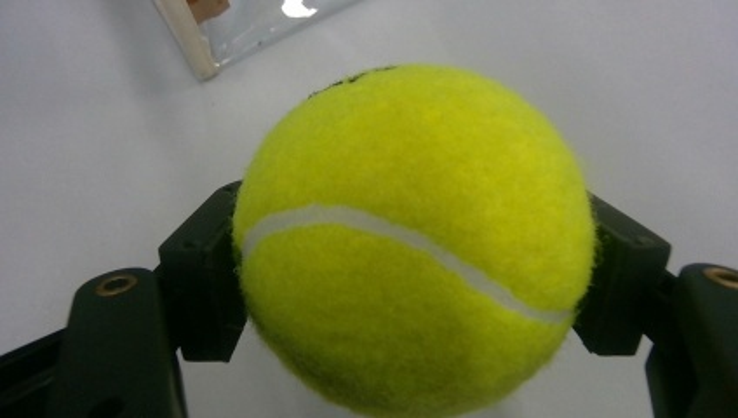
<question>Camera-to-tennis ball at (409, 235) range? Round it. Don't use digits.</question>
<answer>six centimetres</answer>
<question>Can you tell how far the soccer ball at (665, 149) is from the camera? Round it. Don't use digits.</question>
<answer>not in this picture</answer>
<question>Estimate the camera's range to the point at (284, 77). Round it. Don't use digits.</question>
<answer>nineteen centimetres</answer>
